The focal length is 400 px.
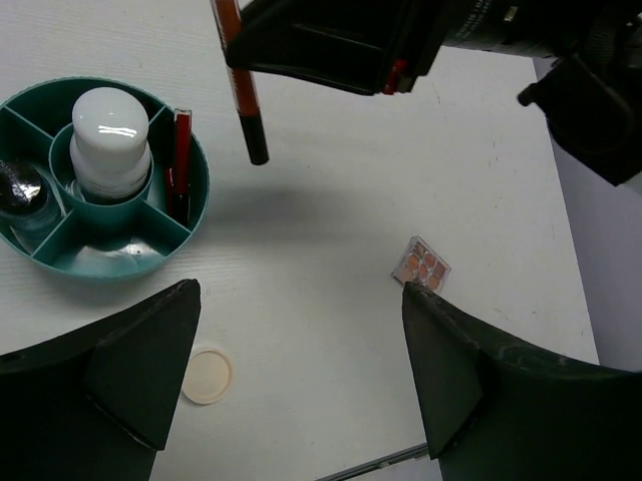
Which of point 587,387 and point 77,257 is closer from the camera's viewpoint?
point 587,387

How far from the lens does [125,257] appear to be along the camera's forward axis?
1.149 ft

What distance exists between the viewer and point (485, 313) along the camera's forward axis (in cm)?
55.8

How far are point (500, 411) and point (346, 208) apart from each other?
0.419 meters

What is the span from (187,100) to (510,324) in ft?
1.736

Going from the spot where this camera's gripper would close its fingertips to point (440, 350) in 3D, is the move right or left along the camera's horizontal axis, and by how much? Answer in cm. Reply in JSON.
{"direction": "right", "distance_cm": 3.9}

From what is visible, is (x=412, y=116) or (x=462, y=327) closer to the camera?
(x=462, y=327)

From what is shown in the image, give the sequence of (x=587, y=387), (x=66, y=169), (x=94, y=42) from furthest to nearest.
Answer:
(x=94, y=42), (x=66, y=169), (x=587, y=387)

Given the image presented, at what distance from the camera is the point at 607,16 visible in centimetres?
20.1

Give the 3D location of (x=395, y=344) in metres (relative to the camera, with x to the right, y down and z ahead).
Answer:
(0.100, 0.121, 0.478)

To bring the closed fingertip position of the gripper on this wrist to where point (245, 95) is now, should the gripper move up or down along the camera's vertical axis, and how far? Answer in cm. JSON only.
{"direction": "up", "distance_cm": 10.0}

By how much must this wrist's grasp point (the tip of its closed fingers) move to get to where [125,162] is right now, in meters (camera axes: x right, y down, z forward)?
(-0.098, -0.062, 0.067)

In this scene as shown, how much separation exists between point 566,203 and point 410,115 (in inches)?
15.76

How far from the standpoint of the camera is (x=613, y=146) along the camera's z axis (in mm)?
210

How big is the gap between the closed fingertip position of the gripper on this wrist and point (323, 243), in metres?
0.310

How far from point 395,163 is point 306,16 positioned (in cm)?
36.3

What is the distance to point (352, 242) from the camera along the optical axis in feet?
1.566

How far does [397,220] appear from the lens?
0.516 metres

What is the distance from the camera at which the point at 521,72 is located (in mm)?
719

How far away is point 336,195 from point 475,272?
24.4 centimetres

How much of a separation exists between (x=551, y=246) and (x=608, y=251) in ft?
0.410

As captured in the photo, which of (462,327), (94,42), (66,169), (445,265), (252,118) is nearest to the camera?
(462,327)

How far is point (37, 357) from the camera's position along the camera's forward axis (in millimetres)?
75

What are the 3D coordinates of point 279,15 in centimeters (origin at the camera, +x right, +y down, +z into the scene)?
(-1.6, -10.9, 18.6)

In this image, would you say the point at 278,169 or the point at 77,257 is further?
the point at 278,169

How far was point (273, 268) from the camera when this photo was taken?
42.5 centimetres

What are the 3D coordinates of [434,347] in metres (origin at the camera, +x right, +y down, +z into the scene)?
(0.033, 0.028, 0.107)
